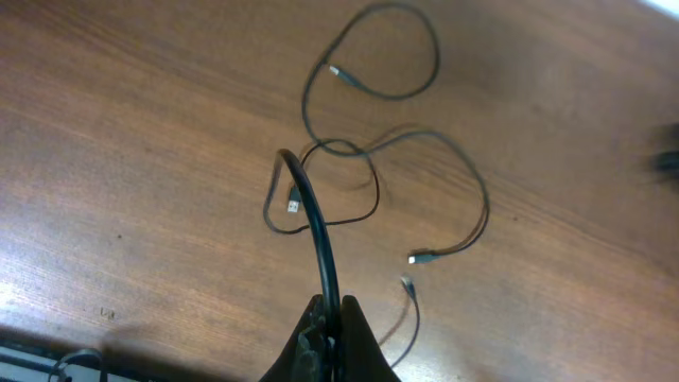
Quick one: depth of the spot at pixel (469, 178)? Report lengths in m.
about 0.471 metres

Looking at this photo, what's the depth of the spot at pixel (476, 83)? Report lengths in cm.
about 48.9 centimetres

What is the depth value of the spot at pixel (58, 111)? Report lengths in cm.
about 38.2 centimetres

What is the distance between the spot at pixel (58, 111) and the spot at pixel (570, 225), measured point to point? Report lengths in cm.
about 67.2 centimetres

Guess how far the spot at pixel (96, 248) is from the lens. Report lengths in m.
about 0.375 metres

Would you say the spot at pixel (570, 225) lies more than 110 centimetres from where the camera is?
no

